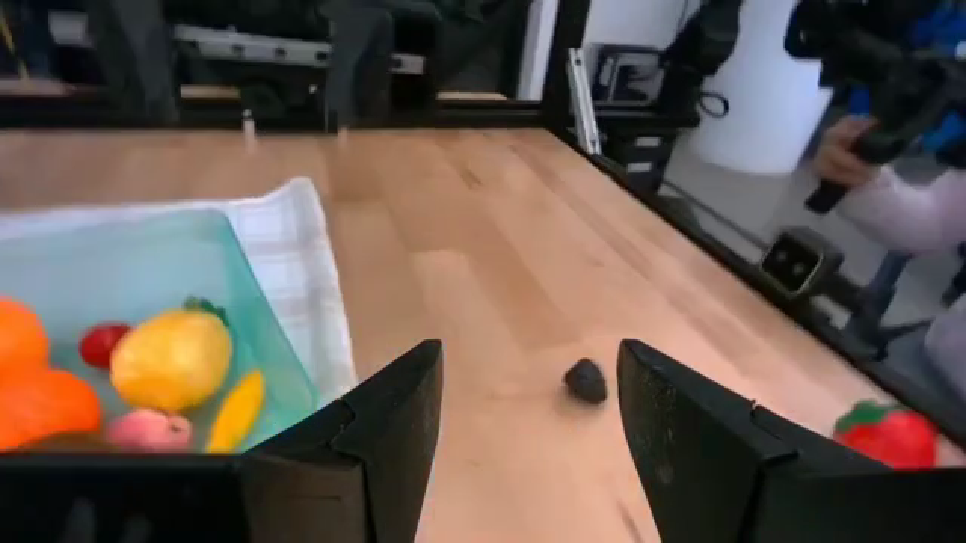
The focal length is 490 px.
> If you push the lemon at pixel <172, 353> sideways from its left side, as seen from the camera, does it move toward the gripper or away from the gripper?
toward the gripper
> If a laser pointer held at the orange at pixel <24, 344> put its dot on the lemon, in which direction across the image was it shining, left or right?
right
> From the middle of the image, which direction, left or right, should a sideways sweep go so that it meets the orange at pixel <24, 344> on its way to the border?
left
